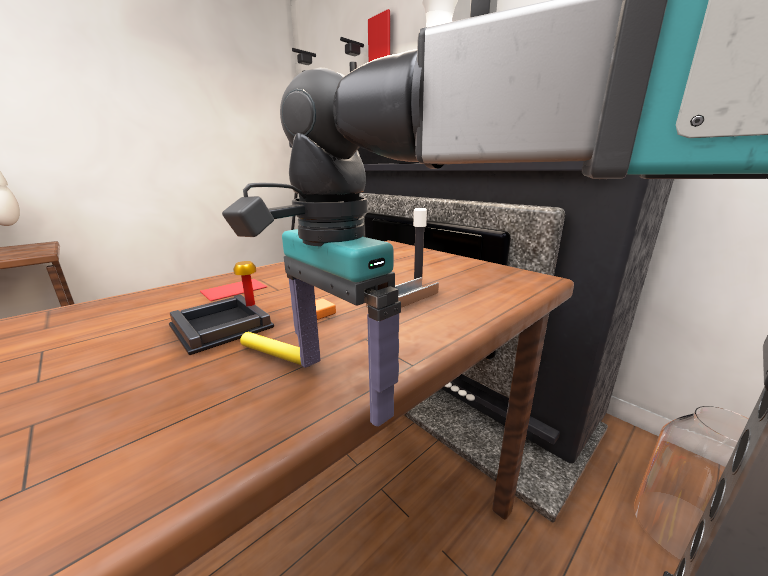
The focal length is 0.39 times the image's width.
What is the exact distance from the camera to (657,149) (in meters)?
0.154

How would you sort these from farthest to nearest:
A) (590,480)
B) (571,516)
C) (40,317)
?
1. (590,480)
2. (571,516)
3. (40,317)

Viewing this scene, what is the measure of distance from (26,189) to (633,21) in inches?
103.84

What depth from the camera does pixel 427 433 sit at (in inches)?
52.62

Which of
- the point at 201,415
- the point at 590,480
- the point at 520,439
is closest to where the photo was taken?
the point at 201,415

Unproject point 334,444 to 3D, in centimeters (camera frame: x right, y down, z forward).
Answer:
(-5.1, 16.1, 33.1)

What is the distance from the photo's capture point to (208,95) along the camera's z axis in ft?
7.214

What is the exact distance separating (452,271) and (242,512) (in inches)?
26.52

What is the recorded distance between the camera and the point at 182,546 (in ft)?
0.801

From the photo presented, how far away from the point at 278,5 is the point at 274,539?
316.1cm

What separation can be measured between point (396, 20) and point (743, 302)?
1999 mm

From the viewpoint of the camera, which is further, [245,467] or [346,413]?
[346,413]

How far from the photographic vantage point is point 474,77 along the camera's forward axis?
0.186 m

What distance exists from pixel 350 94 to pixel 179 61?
2.580m

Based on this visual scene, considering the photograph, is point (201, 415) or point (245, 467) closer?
point (245, 467)

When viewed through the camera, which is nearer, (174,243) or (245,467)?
(245,467)

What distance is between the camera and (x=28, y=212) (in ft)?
5.827

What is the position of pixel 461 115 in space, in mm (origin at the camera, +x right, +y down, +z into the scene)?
(47, -104, 195)

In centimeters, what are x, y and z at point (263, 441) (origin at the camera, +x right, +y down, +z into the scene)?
(-11.8, 15.0, 31.6)

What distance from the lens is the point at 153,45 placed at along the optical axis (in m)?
1.950

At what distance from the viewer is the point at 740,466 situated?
440 millimetres

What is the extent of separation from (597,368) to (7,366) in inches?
52.08

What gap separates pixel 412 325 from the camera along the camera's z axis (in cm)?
54.8
